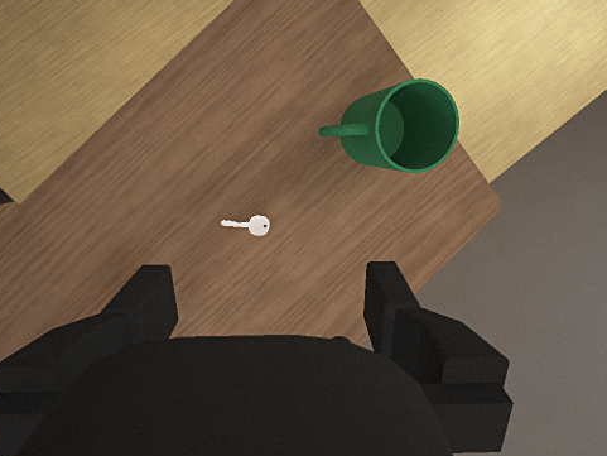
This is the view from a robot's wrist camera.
the spot at pixel x=235, y=28/the mug seen at x=403, y=126 farther from lens ... the mug seen at x=403, y=126
point-to-point distance the key seen at x=253, y=224–the mug seen at x=403, y=126 ... 20.6 cm
the spot at pixel x=481, y=144 distance from viewpoint ... 42.3 cm
the key seen at x=253, y=224 camera distance ... 38.4 cm
the spot at pixel x=268, y=250 z distance from camera ... 39.8 cm
the spot at pixel x=235, y=28–the spot at pixel x=576, y=373 distance ... 68.7 cm
